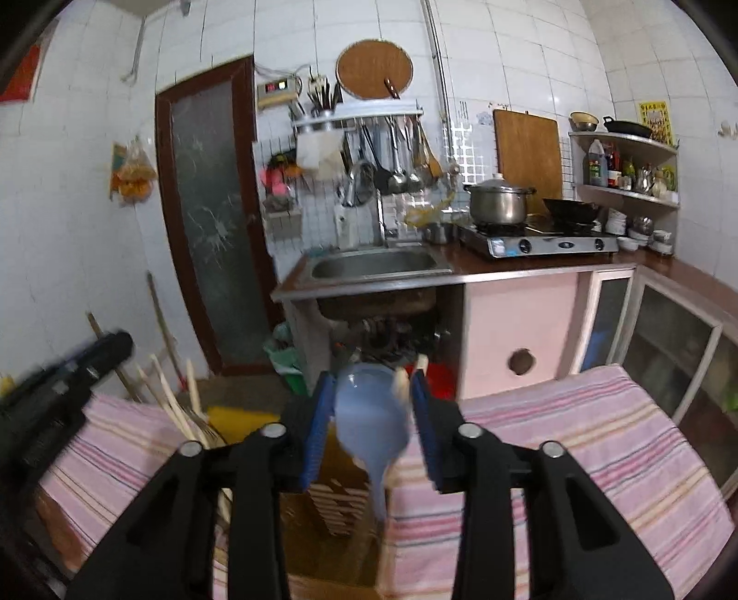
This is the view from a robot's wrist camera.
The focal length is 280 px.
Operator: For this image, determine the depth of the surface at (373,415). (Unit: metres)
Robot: About 0.10 m from the camera.
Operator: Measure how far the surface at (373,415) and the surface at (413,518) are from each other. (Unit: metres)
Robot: That's roughly 0.21 m.
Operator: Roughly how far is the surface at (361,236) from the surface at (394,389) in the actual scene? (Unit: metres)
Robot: My estimate is 1.27 m.
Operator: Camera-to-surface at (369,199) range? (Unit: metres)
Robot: 1.21 m, roughly.
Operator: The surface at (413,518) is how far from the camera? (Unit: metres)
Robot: Maybe 0.21 m.
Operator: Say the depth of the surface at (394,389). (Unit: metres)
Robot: It's about 0.11 m away.
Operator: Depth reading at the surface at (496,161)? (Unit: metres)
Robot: It's 1.23 m away.
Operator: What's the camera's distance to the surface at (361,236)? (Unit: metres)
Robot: 1.33 m.
